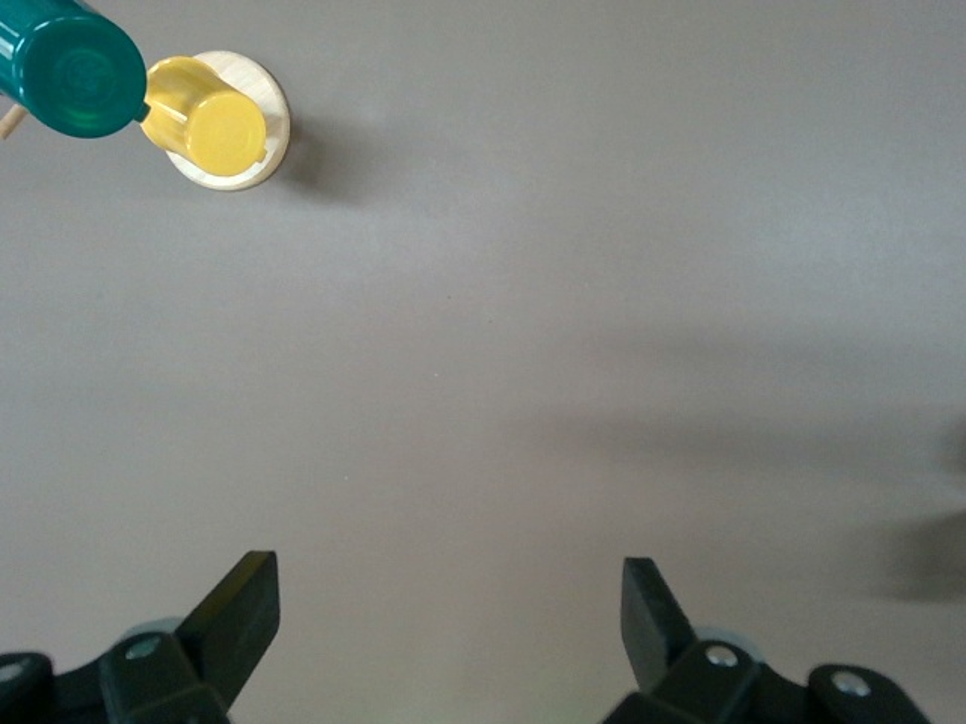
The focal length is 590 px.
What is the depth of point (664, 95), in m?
0.551
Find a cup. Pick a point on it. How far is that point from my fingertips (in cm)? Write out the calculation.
Where the fingertips would meet: pixel (451, 589), depth ≈ 16.4 cm
Cup: pixel (206, 121), depth ≈ 42.8 cm
Ahead = object depth - fingertip depth = 42.8 - 16.4 = 26.4 cm
Right of the fingertips ≈ -19.8 cm
Down from the fingertips ≈ -24.5 cm
Straight-line distance = √(ahead² + right² + down²) = √(26.4² + (-19.8)² + (-24.5)²) = 41.1 cm
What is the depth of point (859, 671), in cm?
10.1
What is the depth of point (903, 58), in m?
0.532
